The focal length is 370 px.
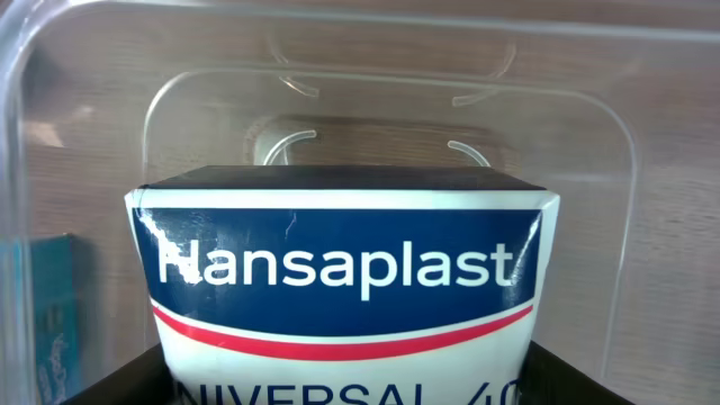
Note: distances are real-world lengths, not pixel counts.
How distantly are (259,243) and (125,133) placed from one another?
134 mm

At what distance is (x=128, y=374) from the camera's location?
6.3 cm

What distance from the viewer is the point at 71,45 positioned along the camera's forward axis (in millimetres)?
156

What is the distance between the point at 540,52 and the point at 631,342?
5.26 inches

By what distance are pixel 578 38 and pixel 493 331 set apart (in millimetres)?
137

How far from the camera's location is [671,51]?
0.146 m

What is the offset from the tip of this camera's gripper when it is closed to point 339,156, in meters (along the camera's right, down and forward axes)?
(-0.007, -0.054, 0.062)

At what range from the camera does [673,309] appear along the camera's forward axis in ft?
0.521

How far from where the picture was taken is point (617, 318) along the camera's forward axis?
0.526ft

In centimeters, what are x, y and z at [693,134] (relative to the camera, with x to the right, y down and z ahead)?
(13.9, -2.8, 14.9)

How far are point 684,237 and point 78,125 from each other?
0.269 metres

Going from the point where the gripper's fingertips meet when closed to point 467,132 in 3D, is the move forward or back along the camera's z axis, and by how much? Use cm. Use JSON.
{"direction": "forward", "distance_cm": 5.8}

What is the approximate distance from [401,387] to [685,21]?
179 millimetres

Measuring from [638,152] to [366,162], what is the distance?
0.114 meters

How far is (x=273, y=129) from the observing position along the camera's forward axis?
15.7 centimetres

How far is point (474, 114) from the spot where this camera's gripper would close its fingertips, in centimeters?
10.4

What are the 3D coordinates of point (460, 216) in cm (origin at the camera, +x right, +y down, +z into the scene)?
(1.8, 0.3, 6.4)

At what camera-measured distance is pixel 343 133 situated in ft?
0.510

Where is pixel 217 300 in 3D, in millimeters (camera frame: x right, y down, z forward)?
(-24, 18, 64)

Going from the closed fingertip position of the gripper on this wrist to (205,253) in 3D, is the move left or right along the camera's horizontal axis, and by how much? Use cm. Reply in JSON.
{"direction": "left", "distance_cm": 2.6}

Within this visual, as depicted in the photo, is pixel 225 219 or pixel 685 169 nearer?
pixel 225 219

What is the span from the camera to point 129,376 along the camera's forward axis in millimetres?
62

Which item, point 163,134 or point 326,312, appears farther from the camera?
point 163,134

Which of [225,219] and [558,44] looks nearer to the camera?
[225,219]

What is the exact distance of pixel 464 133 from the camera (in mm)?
153
